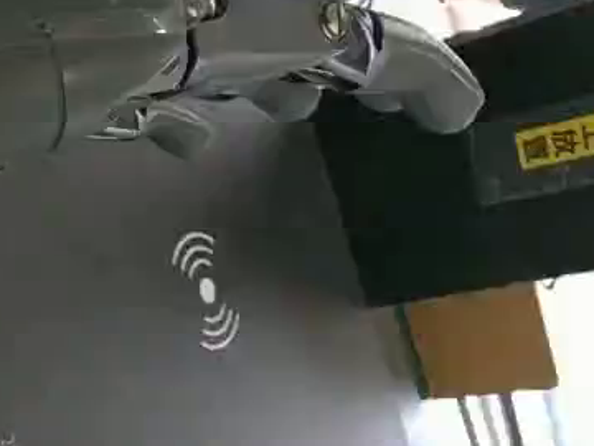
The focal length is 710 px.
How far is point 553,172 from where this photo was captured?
1.187 feet

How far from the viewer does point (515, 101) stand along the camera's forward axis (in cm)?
36.2

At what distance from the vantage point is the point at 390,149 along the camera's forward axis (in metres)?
0.39

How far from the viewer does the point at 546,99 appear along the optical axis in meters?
0.36

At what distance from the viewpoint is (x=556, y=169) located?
361 millimetres

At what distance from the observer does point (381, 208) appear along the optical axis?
40.1 centimetres

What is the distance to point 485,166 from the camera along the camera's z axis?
0.37 meters
